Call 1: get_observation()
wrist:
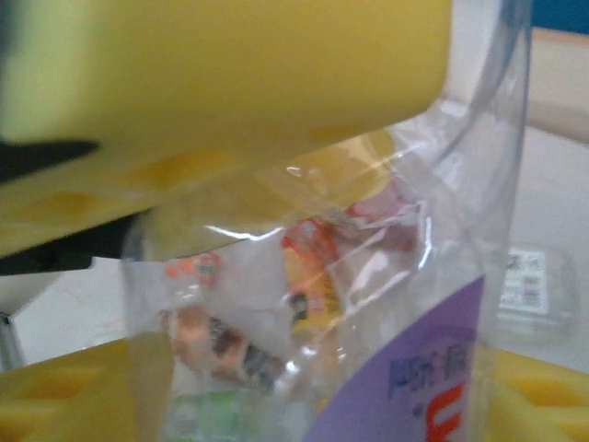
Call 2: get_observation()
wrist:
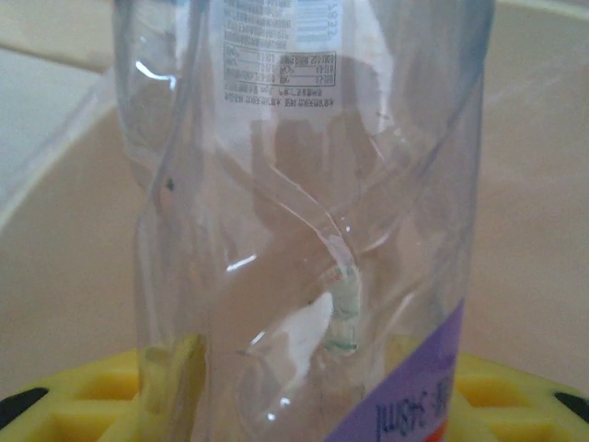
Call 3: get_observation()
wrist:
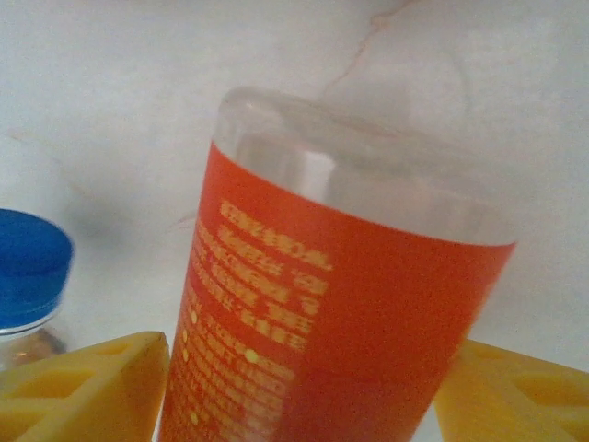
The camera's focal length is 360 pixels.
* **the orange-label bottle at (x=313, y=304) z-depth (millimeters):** 60
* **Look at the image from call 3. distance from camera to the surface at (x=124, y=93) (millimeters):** 107
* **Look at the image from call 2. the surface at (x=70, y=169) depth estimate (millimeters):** 100
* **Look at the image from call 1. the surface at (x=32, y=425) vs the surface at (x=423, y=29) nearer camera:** surface at (x=423, y=29)
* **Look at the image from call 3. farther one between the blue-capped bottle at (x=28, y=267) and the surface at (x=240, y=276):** blue-capped bottle at (x=28, y=267)
